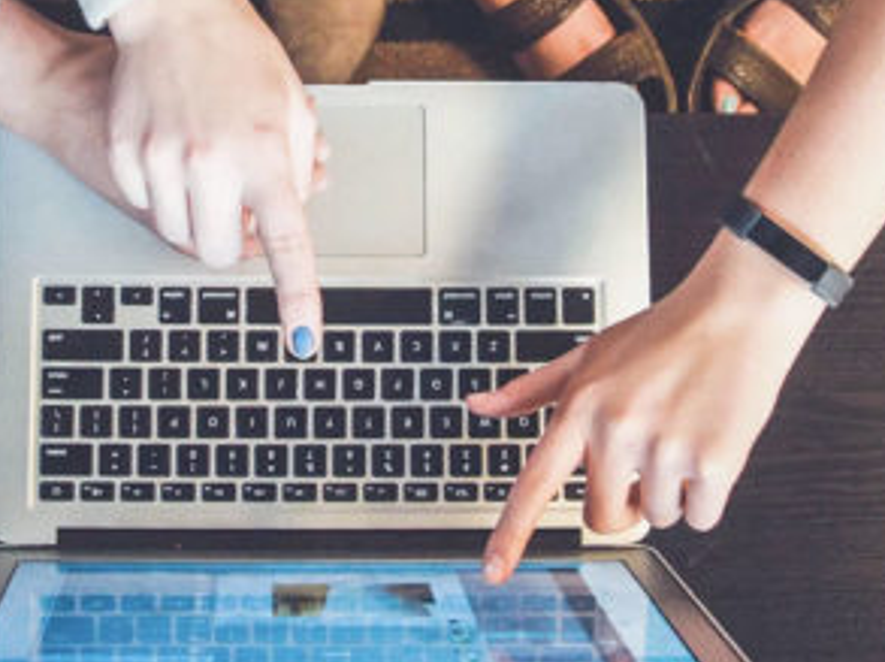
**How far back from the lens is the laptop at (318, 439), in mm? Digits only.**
646

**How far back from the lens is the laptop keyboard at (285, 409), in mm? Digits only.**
649

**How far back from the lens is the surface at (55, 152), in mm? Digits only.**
642

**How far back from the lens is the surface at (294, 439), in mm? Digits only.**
647

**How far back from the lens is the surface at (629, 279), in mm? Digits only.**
649

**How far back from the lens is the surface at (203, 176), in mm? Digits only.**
593

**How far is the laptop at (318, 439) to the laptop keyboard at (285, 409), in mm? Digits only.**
20

